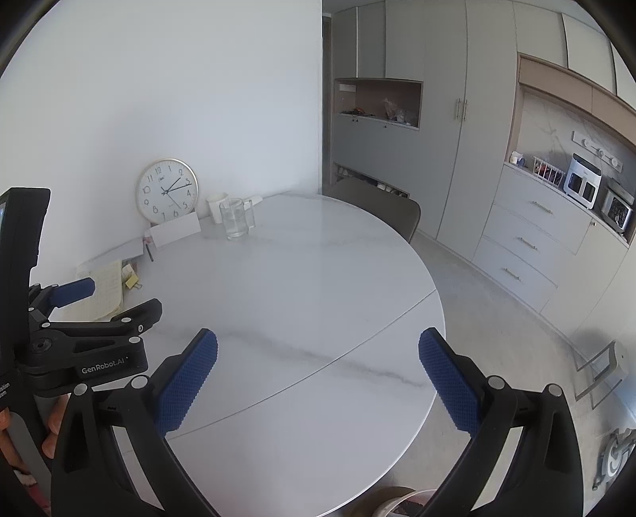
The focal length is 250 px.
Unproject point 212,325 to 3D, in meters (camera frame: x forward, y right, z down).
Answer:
(0.543, -0.255, 0.152)

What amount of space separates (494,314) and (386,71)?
2.288 meters

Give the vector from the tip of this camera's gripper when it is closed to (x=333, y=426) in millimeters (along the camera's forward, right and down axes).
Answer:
(242, 27, 256)

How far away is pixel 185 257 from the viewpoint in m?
0.750

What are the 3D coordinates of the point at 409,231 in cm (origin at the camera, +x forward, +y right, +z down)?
(83.2, 32.7, -11.2)

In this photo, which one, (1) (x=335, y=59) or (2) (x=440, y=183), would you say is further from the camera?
(1) (x=335, y=59)

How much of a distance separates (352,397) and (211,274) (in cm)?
51.6

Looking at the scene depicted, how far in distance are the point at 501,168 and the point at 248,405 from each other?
6.507 ft

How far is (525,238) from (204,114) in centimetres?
211.4

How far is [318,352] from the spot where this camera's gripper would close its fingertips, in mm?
399

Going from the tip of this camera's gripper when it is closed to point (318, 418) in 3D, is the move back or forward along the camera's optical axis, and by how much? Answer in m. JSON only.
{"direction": "forward", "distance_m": 0.254}

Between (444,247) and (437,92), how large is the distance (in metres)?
1.413

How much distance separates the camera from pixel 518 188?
1.267 m

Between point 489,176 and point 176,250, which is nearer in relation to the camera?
point 176,250

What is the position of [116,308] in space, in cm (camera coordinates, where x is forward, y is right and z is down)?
(54.0, -60.0, 13.4)

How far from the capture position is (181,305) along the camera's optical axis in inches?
23.11

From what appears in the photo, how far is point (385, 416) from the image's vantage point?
0.381m

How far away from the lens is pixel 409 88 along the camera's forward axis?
5.889 feet

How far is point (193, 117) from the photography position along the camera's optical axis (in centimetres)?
72.0

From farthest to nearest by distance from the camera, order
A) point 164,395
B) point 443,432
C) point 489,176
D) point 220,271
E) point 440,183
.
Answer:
point 440,183
point 489,176
point 443,432
point 220,271
point 164,395

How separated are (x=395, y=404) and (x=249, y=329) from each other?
35.7 cm

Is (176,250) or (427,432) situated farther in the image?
(427,432)

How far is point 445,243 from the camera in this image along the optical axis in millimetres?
2063

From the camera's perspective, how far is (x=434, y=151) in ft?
5.783

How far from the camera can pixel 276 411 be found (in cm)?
39.3

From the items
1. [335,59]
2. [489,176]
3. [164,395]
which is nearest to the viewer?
[164,395]

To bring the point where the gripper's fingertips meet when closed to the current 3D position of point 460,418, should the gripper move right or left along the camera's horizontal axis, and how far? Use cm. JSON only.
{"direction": "right", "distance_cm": 5.3}
